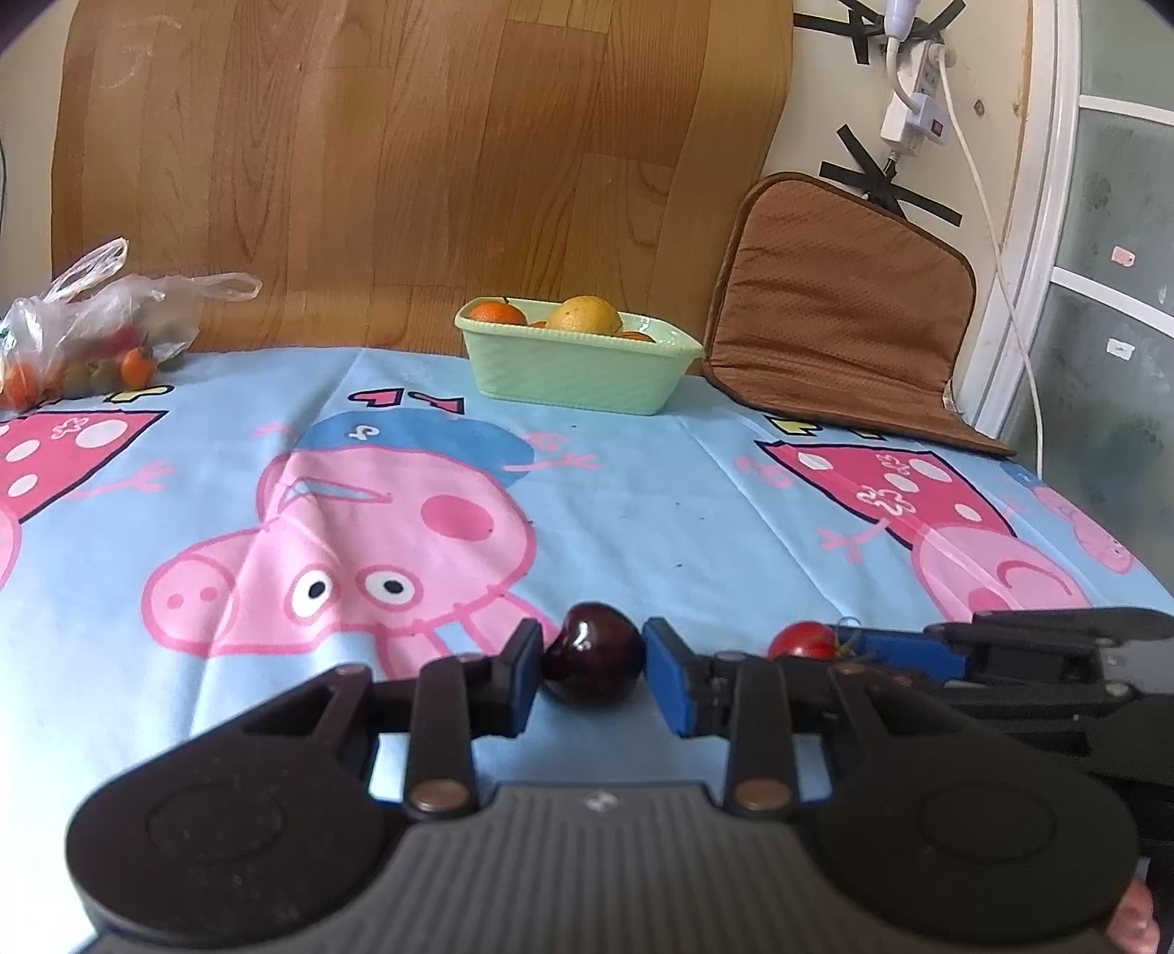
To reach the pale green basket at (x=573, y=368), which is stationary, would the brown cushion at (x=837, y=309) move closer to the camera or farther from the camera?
Closer.
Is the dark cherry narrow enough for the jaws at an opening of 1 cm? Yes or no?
No.
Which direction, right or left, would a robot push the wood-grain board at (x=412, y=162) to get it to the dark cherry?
Right.
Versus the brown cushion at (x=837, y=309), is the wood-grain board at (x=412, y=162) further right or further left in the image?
Left.
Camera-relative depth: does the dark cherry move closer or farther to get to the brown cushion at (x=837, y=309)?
Farther.
